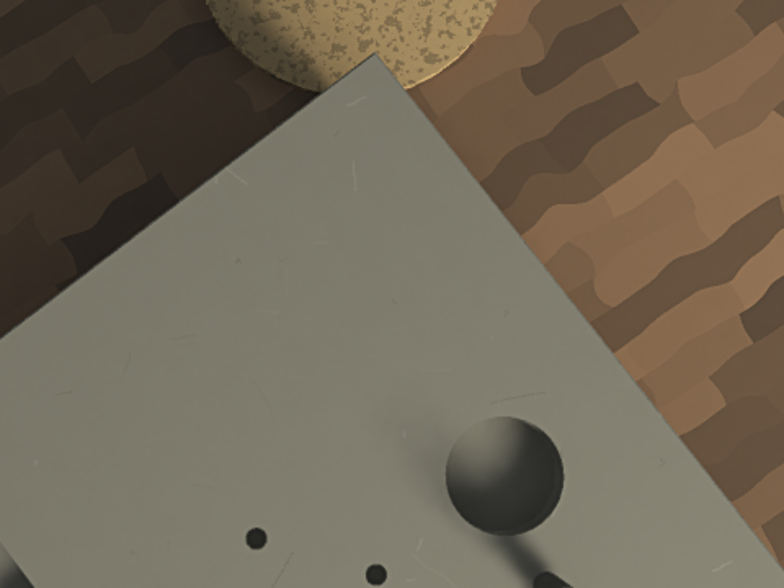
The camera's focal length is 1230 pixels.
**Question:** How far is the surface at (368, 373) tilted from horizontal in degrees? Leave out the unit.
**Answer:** 0

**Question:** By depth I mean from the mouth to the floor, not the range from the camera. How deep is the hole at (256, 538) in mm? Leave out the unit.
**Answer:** 4

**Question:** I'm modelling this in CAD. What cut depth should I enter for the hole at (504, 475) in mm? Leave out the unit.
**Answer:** 9

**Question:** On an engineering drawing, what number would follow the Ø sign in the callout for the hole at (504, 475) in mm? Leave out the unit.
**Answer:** 26

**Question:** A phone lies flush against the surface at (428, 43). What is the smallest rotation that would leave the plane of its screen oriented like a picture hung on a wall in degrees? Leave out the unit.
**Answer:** 90

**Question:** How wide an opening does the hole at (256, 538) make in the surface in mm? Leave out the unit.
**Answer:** 5

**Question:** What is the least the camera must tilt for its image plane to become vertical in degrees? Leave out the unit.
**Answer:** 84

